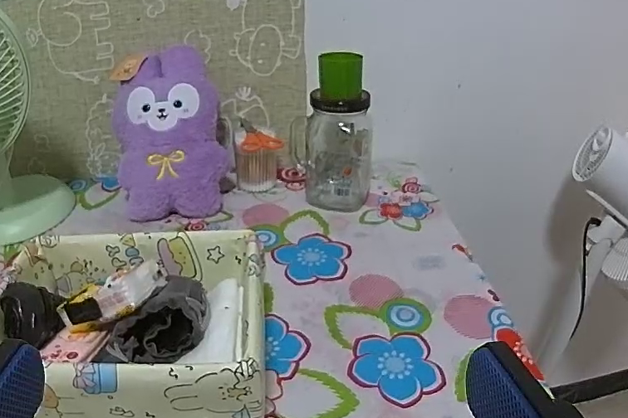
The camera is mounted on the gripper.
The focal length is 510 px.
1. Can you tell me if the purple plush bunny is too wide for a gripper that opens to 7.7 cm?
(1) No
(2) Yes
2
2. To head to the dark grey rolled cloth at column 161, row 323, should the green lid move down or up in the image?
(1) down
(2) up
1
3. To get to the green lid, must the black roll move right or left in the picture?
(1) left
(2) right
2
4. How does the dark grey rolled cloth at column 161, row 323 compare with the purple plush bunny in distance from the camera? Pick closer or farther.
(1) closer
(2) farther
1
5. If a person carried the black roll to the green lid, would they be moving it farther from the camera or closer to the camera?
(1) farther
(2) closer
1
6. Holding the camera still, in which sideways direction must the dark grey rolled cloth at column 161, row 323 be moved to be centred in the image?
(1) left
(2) right
2
